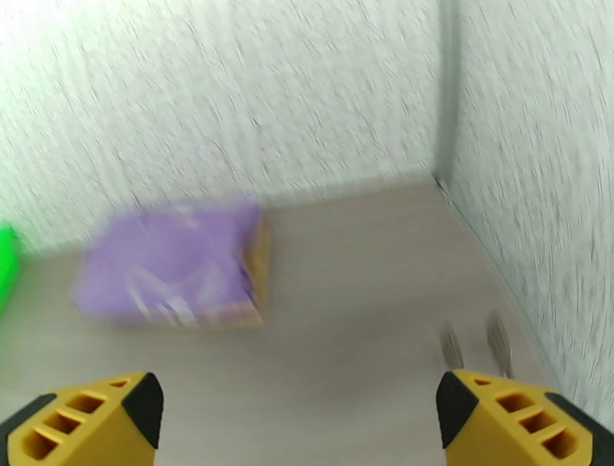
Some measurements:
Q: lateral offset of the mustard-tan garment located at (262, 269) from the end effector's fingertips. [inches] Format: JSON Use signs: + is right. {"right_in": -2.2}
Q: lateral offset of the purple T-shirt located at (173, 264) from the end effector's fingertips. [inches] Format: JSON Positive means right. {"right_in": -6.3}
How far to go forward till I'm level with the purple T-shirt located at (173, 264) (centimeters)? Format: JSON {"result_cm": 25.0}
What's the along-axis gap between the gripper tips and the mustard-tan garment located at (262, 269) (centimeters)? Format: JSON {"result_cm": 29.4}
